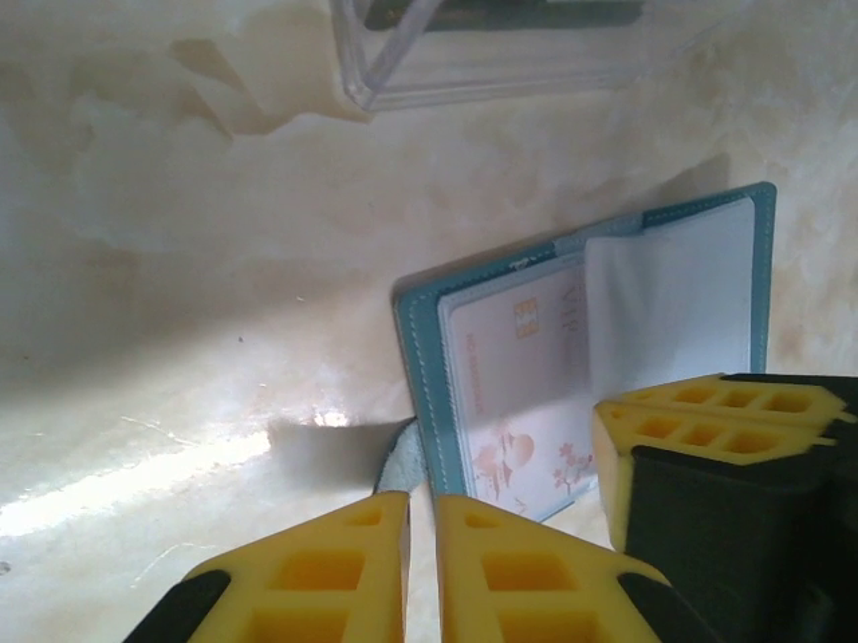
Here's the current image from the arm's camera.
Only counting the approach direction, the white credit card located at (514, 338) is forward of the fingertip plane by 3.2 in.
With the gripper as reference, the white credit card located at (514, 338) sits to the right.
